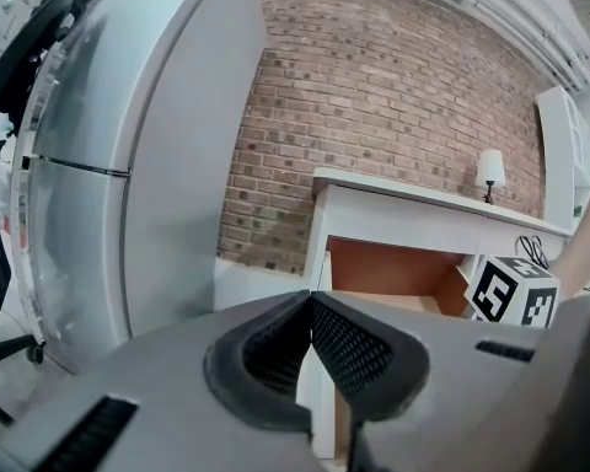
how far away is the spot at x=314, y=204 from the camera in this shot 80.8 centimetres
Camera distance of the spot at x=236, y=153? 78.2 centimetres
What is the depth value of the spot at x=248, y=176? 80.0 centimetres
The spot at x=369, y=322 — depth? 6.9 centimetres
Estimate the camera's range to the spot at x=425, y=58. 61.3 centimetres
